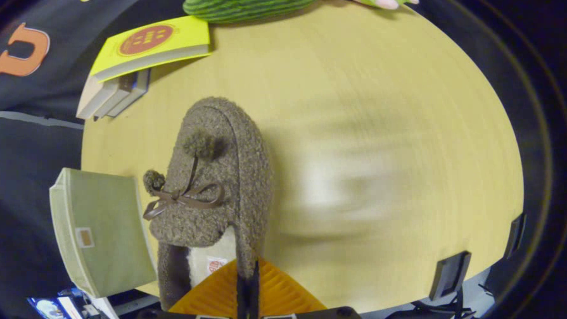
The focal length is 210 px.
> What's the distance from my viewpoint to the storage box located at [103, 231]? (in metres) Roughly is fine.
0.24 m.
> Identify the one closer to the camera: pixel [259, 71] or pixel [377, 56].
Pixel [377, 56].
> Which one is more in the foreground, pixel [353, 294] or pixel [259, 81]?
Pixel [353, 294].
